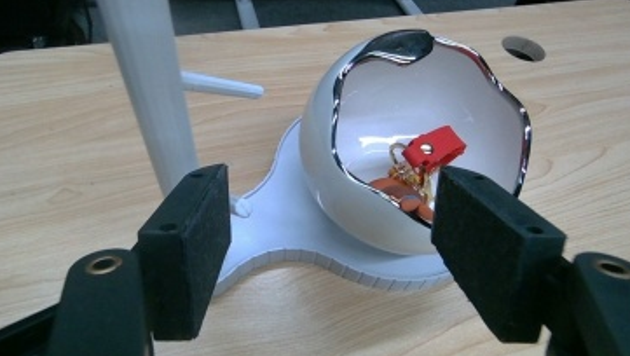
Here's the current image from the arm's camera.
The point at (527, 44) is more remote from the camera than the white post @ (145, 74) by 329 millimeters.
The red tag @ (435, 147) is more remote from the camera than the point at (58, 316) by 166 millimeters.
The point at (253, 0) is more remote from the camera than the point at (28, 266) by 1401 millimeters.
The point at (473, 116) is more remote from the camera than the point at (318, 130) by 59 millimeters.
